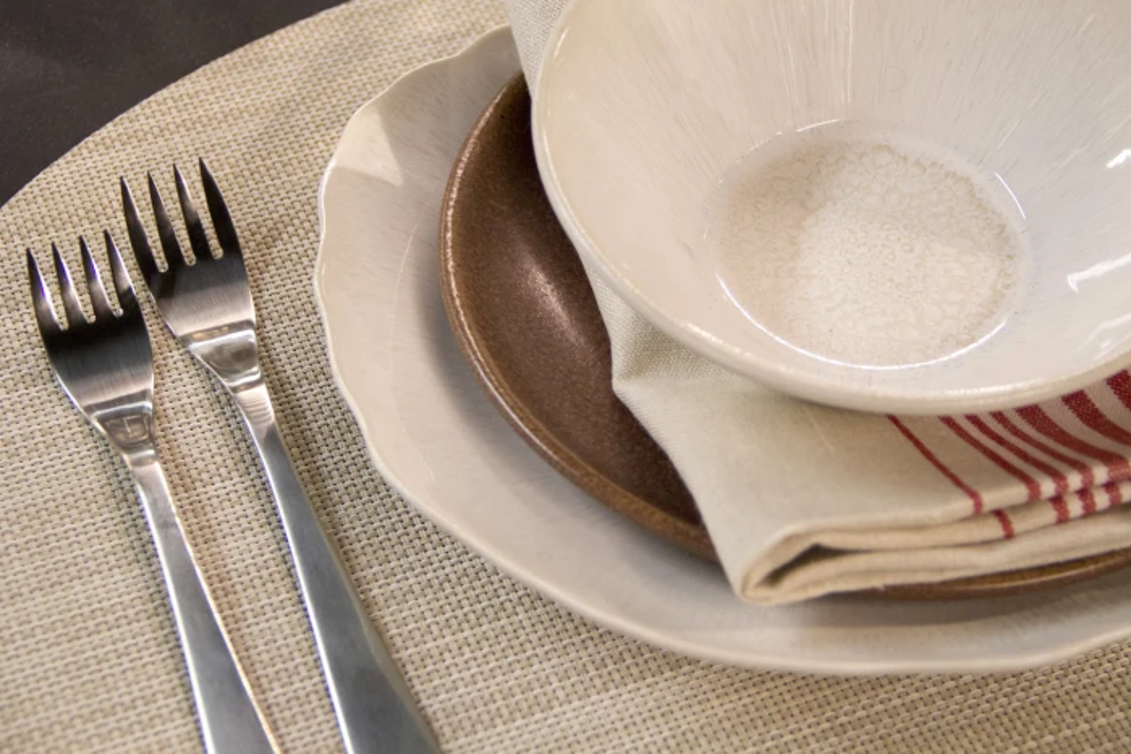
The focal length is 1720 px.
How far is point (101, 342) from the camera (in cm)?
44.0
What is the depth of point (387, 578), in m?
0.408
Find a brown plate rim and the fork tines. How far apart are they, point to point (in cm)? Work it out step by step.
Brown plate rim: pixel (665, 520), depth ≈ 37.8 cm
Fork tines: pixel (188, 219), depth ≈ 45.4 cm
Offset across the image ≈ 14.4 cm
Depth offset = 45.4 - 37.8 = 7.6 cm
Distance = sqrt(offset across the image^2 + depth offset^2) = sqrt(14.4^2 + 7.6^2) = 16.3 cm
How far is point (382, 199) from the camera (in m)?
0.445
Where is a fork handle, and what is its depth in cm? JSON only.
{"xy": [337, 610], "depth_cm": 40.3}
